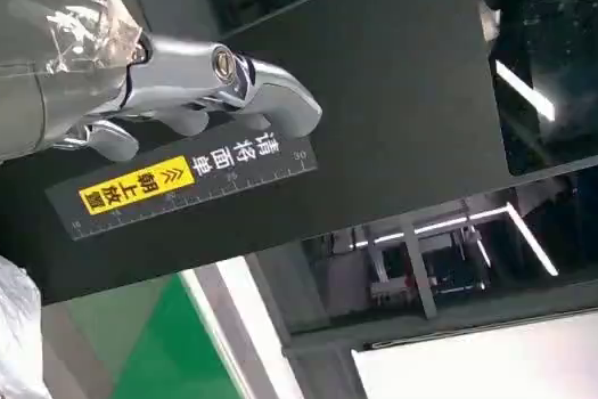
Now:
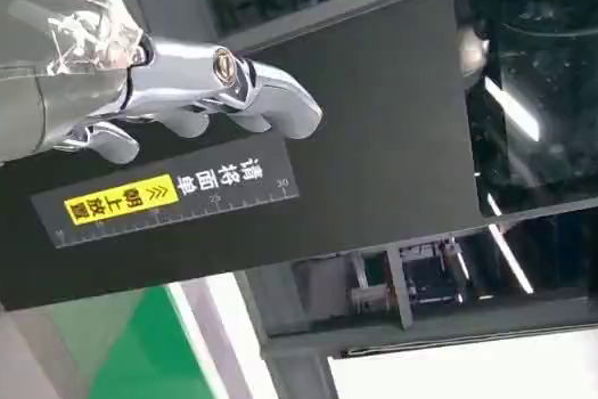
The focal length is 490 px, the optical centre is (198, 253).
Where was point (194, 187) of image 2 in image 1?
[209, 167]
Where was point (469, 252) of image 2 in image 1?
[489, 239]
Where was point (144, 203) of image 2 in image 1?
[159, 187]
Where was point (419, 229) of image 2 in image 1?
[444, 195]
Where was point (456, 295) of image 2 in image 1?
[478, 284]
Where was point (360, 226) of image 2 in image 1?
[383, 195]
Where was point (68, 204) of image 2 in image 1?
[83, 194]
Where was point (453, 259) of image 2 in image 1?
[473, 247]
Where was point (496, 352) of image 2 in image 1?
[524, 338]
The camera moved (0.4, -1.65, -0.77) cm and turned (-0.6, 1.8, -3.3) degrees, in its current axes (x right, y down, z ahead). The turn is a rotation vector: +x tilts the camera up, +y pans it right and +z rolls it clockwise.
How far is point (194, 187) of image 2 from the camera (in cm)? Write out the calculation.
Match in image 1: (209, 167)
Lens distortion: small
Without the rotation = (209, 167) rotated by (0.6, -1.8, 3.3) degrees = (199, 162)
Disparity in y = 162 - 187 = -25 px
Pixels from centre = 162 - 253 = -91 px
Depth = (focal length * move down - pixels from centre * move ahead) / disparity = (490 * (-1.65) - (-91) * (-0.77)) / (-25) = (-808.5 - 70.07) / (-25) = -878.57 / (-25) = 35.1 cm
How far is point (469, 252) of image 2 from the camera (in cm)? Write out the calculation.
Match in image 1: (489, 239)
Lens distortion: small
Without the rotation = (489, 239) rotated by (0.6, -1.8, 3.3) degrees = (469, 250)
Disparity in y = 250 - 252 = -2 px, too small to triangulate
Depth ≈ 274.4 cm
